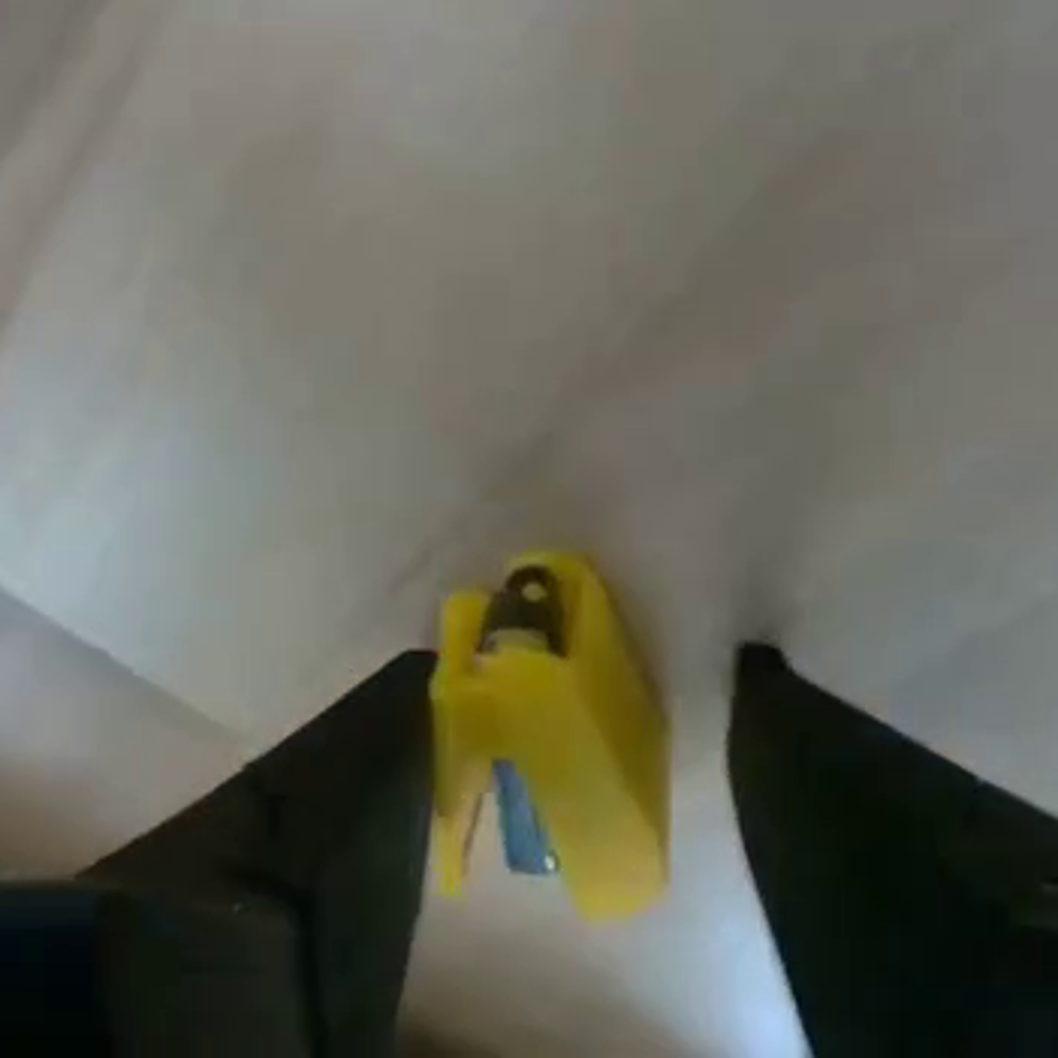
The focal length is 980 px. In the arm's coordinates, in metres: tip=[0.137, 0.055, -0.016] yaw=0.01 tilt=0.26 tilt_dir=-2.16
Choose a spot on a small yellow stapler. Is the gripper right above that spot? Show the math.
Small yellow stapler: at (547, 730)
Going straight down, the gripper lands at: (578, 695)
Error right in the picture ~ -0.002 m
Error up in the picture ~ 0.010 m, ignoring height (the point only appears below the landing spot because of the viewpoint)
Picture right, in the arm's axes = (cos(yaw), sin(yaw)) = (cos(0.01), sin(0.01)) = (1.000, 0.010)
Picture up, in the arm's axes = (-sin(yaw), cos(yaw)) = (-0.010, 1.000)
Move = error right * picture right + error up * picture up = -0.002 * (1.000, 0.010) + 0.010 * (-0.010, 1.000) = (-0.002, 0.010) m
Goal = tip + move = (0.137, 0.055) + (-0.002, 0.010) = (0.135, 0.065) m
Length of the move = sqrt((-0.002)**2 + 0.010**2) = 0.010 m
Lined up (within 0.02 m)? 0.010 < 0.02, so yes
